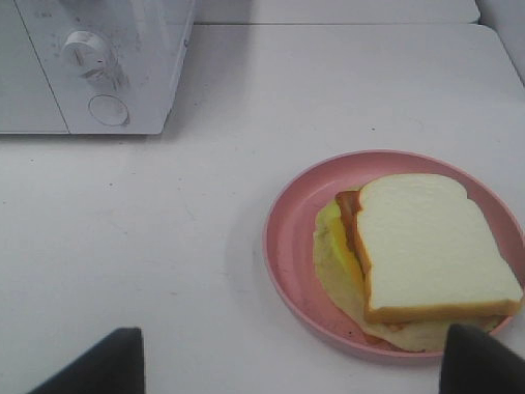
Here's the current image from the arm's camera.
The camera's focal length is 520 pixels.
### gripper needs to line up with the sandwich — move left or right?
Right.

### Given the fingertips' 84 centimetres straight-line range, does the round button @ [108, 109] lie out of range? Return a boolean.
False

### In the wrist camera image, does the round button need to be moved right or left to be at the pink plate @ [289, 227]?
Right.

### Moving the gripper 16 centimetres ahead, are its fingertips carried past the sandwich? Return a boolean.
False

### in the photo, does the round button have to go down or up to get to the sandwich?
Down.

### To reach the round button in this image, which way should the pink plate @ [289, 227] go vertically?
Up.

